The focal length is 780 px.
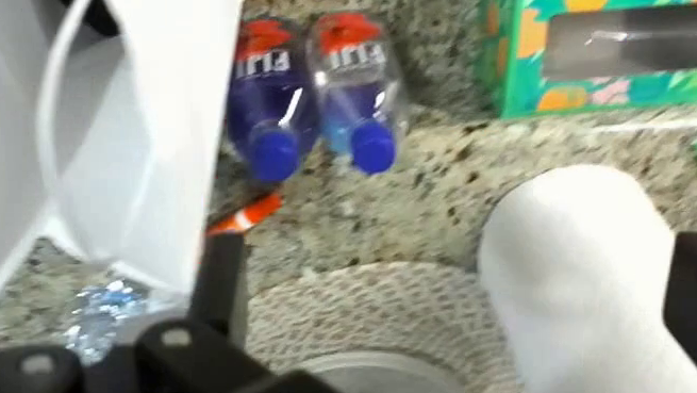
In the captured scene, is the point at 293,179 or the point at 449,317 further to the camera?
the point at 449,317

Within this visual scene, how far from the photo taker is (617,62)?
1.983 ft

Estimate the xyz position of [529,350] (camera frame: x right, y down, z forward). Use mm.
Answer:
(128, 109, 559)

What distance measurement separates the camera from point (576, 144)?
616 mm

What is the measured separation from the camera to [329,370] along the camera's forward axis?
70.0 cm

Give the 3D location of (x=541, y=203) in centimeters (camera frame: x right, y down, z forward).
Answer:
(14.7, 0.6, 60.6)

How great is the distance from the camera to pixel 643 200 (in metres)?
0.612

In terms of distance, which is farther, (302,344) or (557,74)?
(302,344)

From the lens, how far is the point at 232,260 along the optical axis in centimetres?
14.4

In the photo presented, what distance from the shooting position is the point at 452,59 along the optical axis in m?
0.687

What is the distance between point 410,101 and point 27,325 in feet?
1.231

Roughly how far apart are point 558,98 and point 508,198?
3.44 inches

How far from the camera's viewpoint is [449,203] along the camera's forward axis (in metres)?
0.634

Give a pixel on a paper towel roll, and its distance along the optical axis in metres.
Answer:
[578, 273], 0.539 metres

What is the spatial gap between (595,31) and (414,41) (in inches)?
6.05

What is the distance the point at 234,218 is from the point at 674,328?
469 mm

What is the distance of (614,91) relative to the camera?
61.4 cm

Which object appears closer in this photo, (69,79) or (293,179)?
(69,79)
